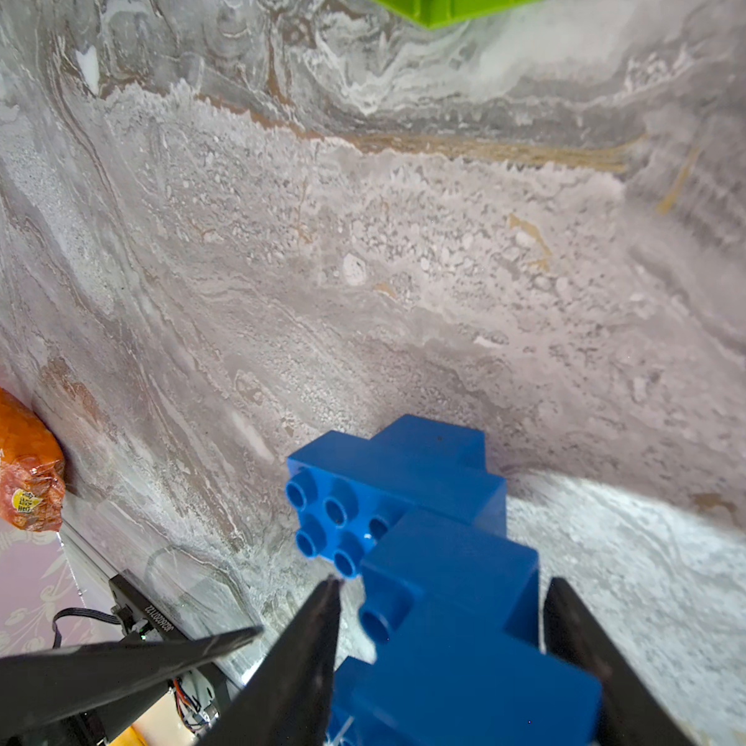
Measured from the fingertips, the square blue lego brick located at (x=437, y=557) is 0.015m away.
